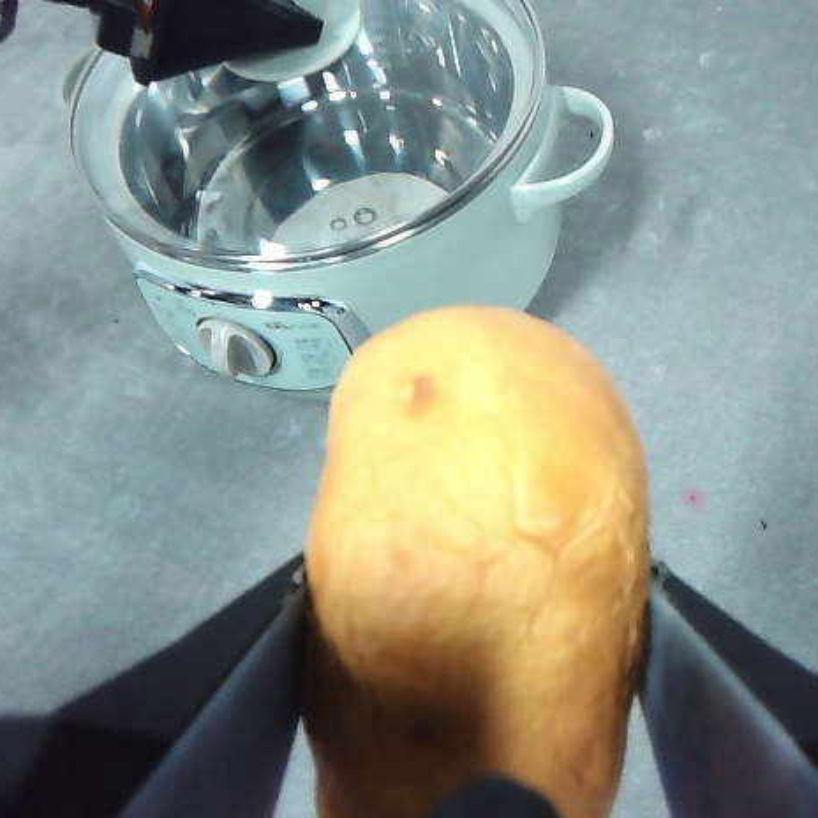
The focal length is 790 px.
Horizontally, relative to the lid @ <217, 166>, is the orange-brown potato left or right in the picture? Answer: right
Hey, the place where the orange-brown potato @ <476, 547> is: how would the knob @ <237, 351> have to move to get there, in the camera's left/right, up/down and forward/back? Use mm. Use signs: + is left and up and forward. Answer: -118, -48, -288
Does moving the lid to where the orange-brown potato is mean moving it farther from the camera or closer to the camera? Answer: closer
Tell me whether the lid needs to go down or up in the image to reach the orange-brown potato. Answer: down
